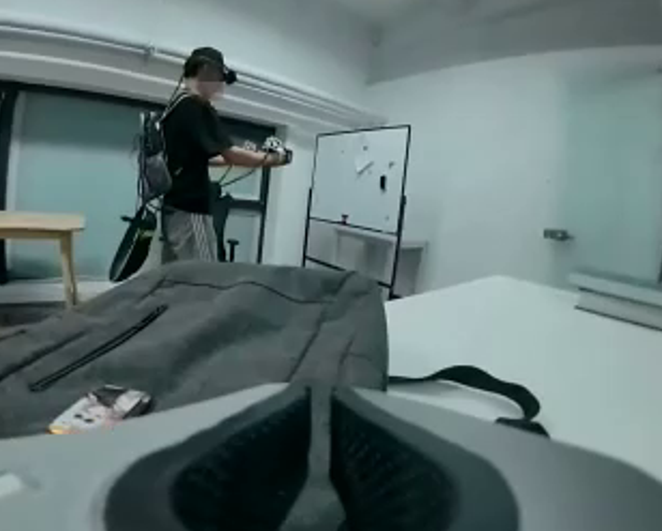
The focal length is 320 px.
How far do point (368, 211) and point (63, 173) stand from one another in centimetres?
273.0

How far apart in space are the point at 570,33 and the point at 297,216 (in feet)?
10.713

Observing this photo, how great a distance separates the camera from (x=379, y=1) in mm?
2942

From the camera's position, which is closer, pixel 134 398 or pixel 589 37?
pixel 134 398

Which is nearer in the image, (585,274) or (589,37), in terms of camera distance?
(585,274)

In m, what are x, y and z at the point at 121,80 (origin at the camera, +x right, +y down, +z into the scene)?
(-1.721, -1.473, 2.098)

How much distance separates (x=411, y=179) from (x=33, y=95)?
11.931 feet

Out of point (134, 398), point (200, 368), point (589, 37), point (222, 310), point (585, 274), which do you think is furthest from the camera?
point (589, 37)

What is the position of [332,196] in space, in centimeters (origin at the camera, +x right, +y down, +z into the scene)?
(1.2, -70.3, 325.6)

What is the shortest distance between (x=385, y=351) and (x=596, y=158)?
8.797ft

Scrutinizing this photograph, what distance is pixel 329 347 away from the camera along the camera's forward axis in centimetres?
26.6

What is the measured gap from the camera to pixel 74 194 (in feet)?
7.606

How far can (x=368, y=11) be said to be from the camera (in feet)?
10.414

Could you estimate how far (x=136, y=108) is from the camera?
2.473 m

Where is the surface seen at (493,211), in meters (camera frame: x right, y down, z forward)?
(1.411, -0.445, 2.616)

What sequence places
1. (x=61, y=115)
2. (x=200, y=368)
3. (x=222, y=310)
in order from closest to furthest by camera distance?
(x=200, y=368) < (x=222, y=310) < (x=61, y=115)

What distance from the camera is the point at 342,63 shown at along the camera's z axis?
3.358 metres

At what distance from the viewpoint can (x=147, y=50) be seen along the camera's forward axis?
1.965 meters

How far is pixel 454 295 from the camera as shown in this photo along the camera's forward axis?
70.5cm

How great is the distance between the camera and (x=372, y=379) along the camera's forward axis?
0.210 metres

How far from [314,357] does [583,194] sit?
266.2 cm

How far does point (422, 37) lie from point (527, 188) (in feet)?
6.854
